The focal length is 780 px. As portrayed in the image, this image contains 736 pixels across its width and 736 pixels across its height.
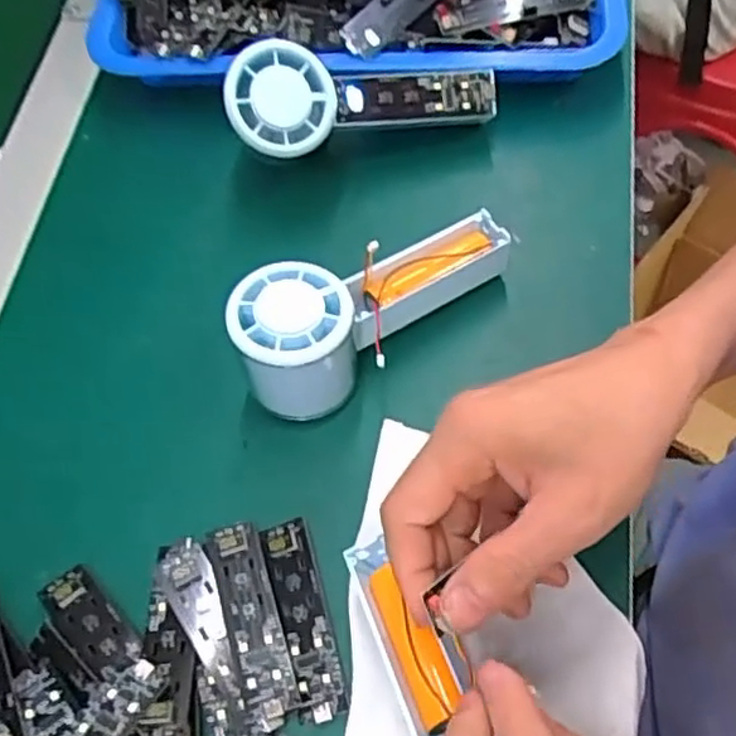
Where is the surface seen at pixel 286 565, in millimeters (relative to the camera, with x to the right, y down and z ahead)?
(-36, 92, 357)

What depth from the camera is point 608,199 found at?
0.460 m

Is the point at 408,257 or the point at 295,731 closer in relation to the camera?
the point at 295,731

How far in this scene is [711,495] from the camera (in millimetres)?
436

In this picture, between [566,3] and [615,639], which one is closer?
[615,639]

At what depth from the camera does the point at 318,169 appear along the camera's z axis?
0.495 metres

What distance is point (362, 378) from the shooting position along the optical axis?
40.4 cm

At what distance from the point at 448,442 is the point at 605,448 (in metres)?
0.057

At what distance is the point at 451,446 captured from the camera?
0.905 feet

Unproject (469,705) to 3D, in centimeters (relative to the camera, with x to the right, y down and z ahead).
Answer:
(3.5, 11.7, 25.7)

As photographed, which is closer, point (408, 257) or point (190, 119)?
point (408, 257)

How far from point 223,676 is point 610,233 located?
306 millimetres

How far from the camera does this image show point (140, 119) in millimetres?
520

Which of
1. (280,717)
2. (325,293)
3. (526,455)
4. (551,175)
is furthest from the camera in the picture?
(551,175)

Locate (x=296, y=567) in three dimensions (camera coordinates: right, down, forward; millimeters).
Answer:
(-32, 92, 355)

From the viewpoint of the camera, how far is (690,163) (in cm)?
139.9

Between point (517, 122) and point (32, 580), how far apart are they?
36.7 cm

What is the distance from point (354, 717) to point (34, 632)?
149 millimetres

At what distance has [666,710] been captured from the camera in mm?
421

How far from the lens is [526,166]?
1.571ft

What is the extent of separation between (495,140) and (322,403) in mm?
208

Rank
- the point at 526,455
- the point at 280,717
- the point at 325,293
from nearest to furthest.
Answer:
the point at 526,455, the point at 280,717, the point at 325,293

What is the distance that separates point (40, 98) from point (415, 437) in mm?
336
